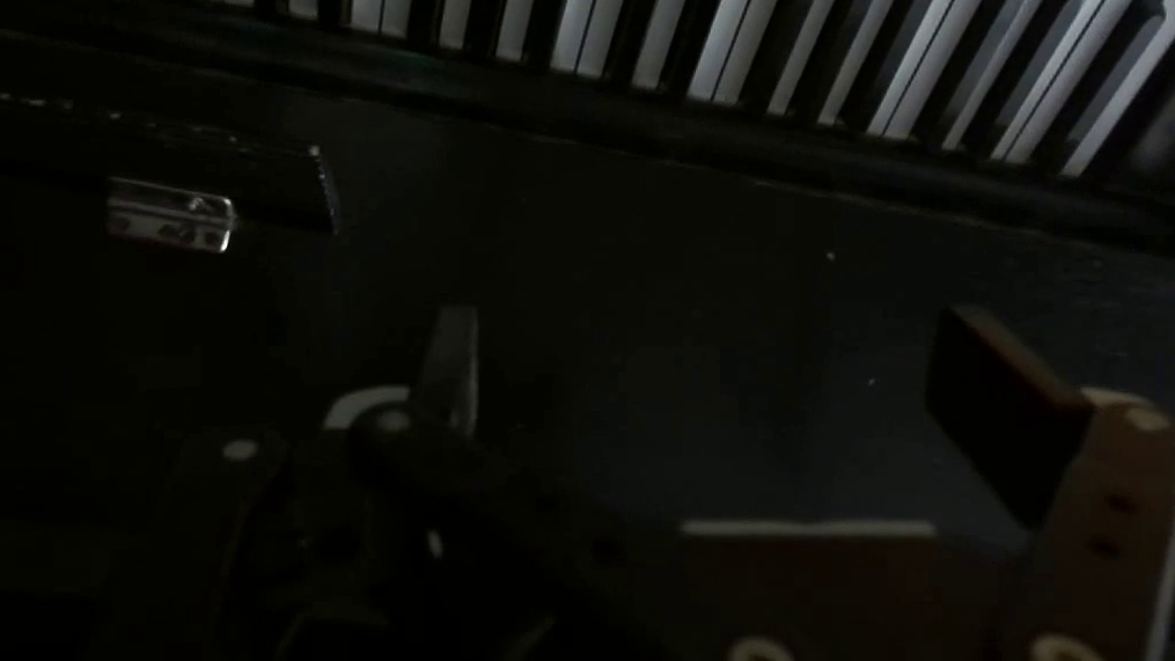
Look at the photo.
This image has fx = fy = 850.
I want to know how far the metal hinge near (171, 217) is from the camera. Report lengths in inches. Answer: Its depth is about 12.4 inches.
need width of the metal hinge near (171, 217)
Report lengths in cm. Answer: Around 2.1 centimetres across.
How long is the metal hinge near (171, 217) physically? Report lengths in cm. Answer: About 4.6 centimetres.
